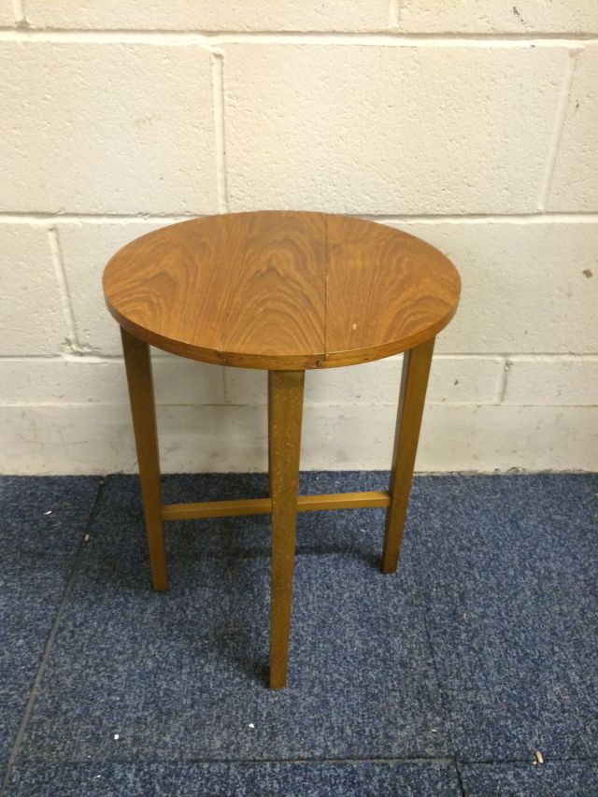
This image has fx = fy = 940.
<question>how long is the thing, the cinder block near <390, 128>
In meters, please. Use a full sentence.</question>
<answer>Measured end to end, the cinder block near <390, 128> is approximately 0.45 m.</answer>
<question>How far from the tapered wooden leg near <282, 508> is the cinder block near <390, 128> (meters)? Use a full sentence.</question>
<answer>Taking depth into account, the cinder block near <390, 128> and the tapered wooden leg near <282, 508> are 0.56 m apart.</answer>
